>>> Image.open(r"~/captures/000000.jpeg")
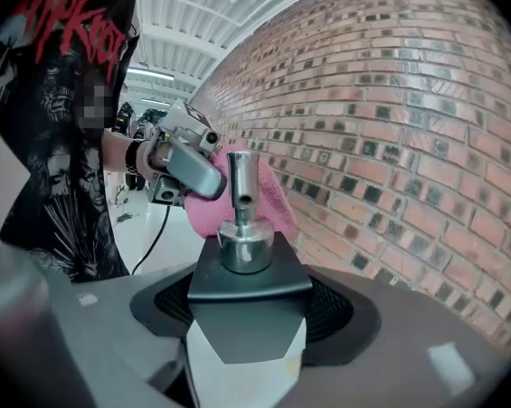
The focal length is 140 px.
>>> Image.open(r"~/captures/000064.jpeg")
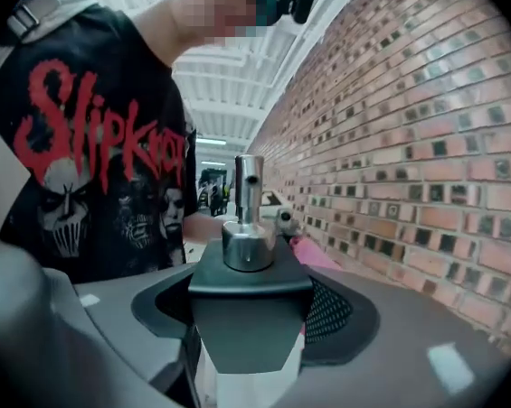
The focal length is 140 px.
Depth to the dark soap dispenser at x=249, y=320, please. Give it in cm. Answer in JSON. {"value_cm": 7.5}
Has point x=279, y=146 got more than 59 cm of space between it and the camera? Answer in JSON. {"value": true}
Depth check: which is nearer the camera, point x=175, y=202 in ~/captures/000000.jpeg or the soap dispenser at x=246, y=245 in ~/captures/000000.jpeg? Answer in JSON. {"value": "soap dispenser at x=246, y=245 in ~/captures/000000.jpeg"}
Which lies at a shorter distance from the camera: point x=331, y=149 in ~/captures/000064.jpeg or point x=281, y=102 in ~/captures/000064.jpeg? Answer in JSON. {"value": "point x=331, y=149 in ~/captures/000064.jpeg"}
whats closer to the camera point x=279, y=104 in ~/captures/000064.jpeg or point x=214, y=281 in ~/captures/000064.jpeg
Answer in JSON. {"value": "point x=214, y=281 in ~/captures/000064.jpeg"}
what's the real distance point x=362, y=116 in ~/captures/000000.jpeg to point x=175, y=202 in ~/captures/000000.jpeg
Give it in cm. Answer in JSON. {"value_cm": 53.9}
